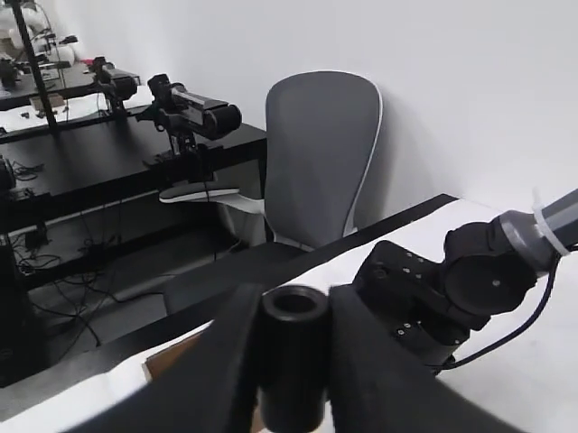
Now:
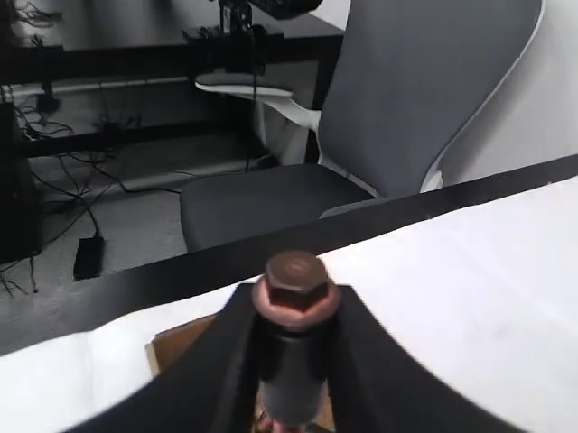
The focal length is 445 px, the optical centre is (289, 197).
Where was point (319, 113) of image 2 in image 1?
[263, 201]
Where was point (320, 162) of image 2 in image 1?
[275, 240]
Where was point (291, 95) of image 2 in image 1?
[238, 191]
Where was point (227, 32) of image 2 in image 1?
[177, 154]
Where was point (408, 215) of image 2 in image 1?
[312, 260]
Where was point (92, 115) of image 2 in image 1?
[77, 242]
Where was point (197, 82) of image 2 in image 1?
[160, 197]
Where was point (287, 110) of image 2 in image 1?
[239, 203]
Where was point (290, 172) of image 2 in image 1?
[250, 251]
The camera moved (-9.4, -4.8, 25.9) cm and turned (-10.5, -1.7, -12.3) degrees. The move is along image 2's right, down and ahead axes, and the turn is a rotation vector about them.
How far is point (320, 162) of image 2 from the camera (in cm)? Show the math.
Match in image 1: (275, 240)
Lens distortion: small
Corrected for the turn = (275, 240) rotated by (10.5, 1.7, 12.3) degrees = (288, 156)
Disparity in x = 288 - 320 = -32 px
Pixels from centre = 288 - 289 = -1 px
Depth = (focal length * move right - pixels from centre * move ahead) / disparity = (445 * (-9.4) - (-1) * 25.9) / (-32) = (-4183 - (-25.9)) / (-32) = -4157.1 / (-32) = 129.9 cm
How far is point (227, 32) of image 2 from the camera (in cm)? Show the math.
Match in image 1: (177, 154)
Lens distortion: small
Corrected for the turn = (177, 154) rotated by (10.5, 1.7, 12.3) degrees = (208, 48)
Disparity in x = 208 - 227 = -19 px
Pixels from centre = 208 - 289 = -81 px
Depth = (focal length * move right - pixels from centre * move ahead) / disparity = (445 * (-9.4) - (-81) * 25.9) / (-19) = (-4183 - (-2097.9)) / (-19) = -2085.1 / (-19) = 109.7 cm
